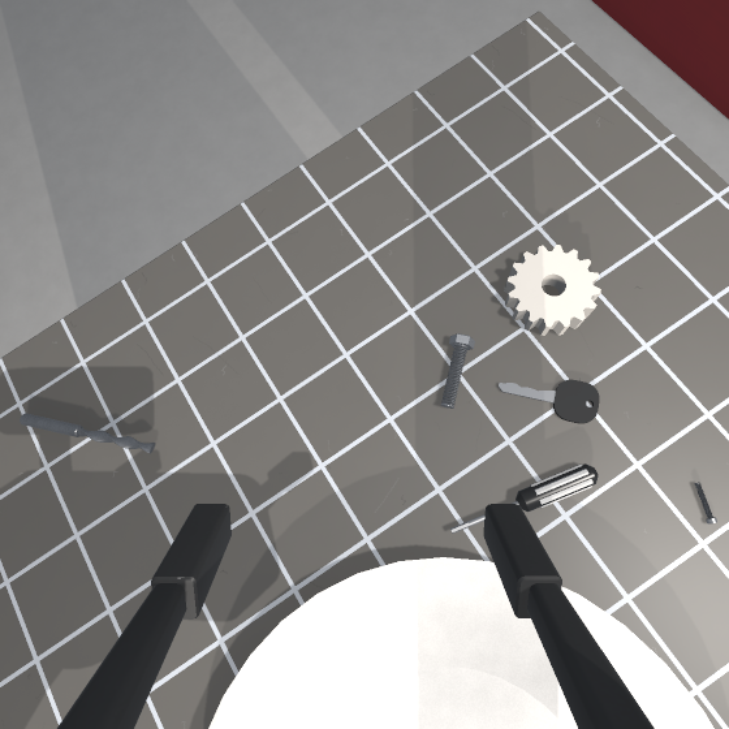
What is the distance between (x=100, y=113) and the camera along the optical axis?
4.859 ft

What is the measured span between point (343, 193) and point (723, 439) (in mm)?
266

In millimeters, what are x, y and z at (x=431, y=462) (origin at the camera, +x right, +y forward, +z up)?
(38, 283, -55)

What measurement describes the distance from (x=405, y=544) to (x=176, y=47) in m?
1.728

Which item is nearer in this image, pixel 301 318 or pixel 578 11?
pixel 301 318

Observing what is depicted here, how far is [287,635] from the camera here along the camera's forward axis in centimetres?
24.9

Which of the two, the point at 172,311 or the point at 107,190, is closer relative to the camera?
the point at 172,311

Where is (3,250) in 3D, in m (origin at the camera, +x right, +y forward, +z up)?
(-1.001, 1.395, 0.316)

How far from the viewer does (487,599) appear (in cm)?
24.7

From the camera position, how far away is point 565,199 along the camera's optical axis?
1.034ft

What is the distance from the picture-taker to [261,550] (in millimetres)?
282

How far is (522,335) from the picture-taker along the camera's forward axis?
29.6 cm

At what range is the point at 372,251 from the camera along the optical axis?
0.322 meters

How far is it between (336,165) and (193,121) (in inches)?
51.61

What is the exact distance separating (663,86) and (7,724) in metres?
1.657

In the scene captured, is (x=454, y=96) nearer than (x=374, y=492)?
No

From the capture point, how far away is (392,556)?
273 mm
